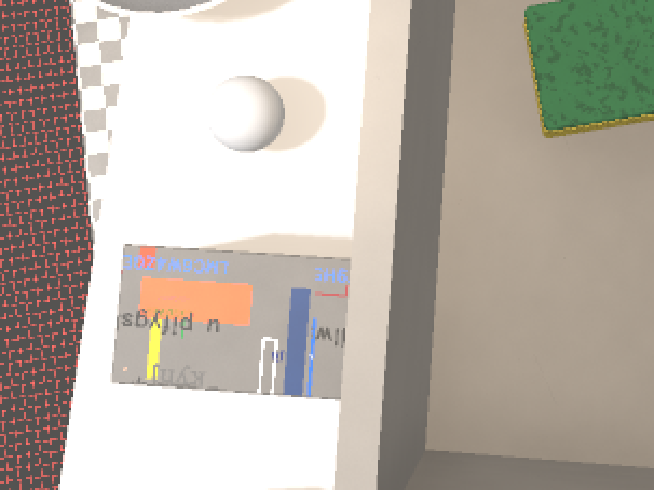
depth difference (the spot at pixel (98, 275) farther than the box located at (232, 320)) ... 0.093 m
closer: the spot at pixel (29, 106) or the spot at pixel (581, 240) ... The spot at pixel (581, 240)
line length the sponge located at (631, 55) to the box located at (232, 320) ... 0.231 m
camera range to the spot at pixel (428, 406) ... 0.538 m
the sponge located at (631, 55) depth estimate ... 0.501 m
the spot at pixel (575, 104) distance to camera ... 0.504 m
the spot at pixel (320, 374) distance to camera ... 0.473 m
